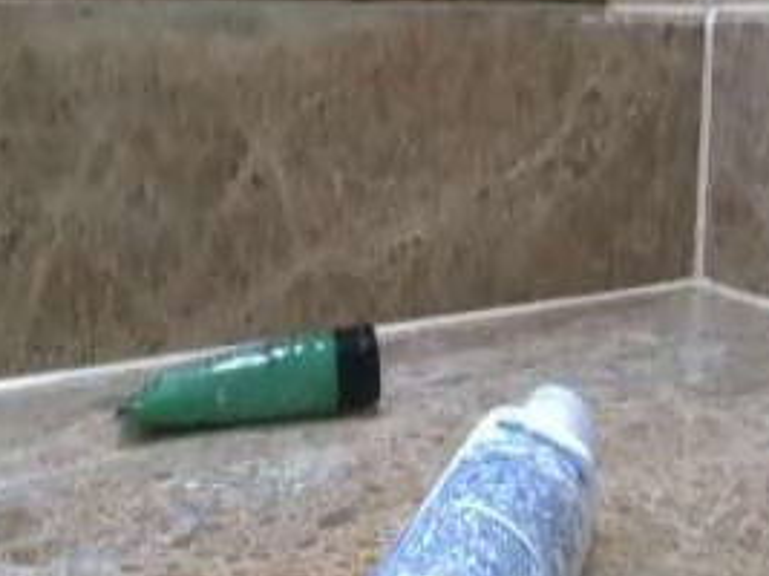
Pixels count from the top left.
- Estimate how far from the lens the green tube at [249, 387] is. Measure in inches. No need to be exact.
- 14 in
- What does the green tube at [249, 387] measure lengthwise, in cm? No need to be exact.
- 10 cm
